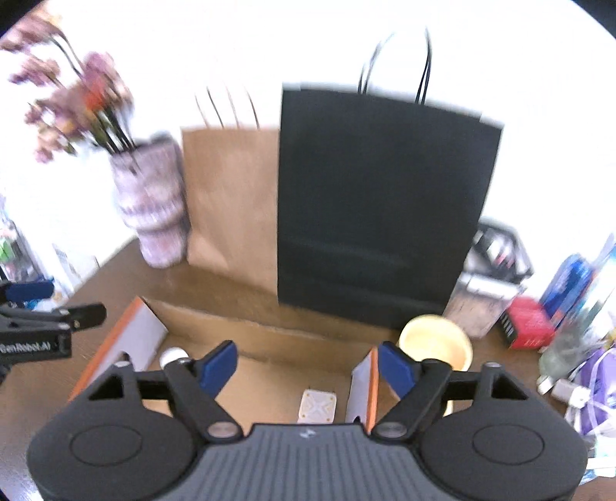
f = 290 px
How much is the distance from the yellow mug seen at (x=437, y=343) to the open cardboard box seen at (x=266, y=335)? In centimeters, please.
22.0 centimetres

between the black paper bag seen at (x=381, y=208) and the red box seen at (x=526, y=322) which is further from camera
The red box lies farther out.

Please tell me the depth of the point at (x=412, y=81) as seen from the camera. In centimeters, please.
I'd estimate 29.9 centimetres.

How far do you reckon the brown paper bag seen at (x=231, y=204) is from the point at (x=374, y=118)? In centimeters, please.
Approximately 25.9 centimetres.

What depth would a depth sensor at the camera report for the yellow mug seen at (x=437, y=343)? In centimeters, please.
The yellow mug seen at (x=437, y=343) sits about 33.8 centimetres away.

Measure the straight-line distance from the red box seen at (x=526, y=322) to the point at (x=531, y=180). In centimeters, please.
Estimated: 23.5 centimetres.

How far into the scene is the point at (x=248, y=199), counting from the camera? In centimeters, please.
Depth: 41.3 centimetres.

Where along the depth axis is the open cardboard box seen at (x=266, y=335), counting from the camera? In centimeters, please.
Estimated at 35.5 centimetres.

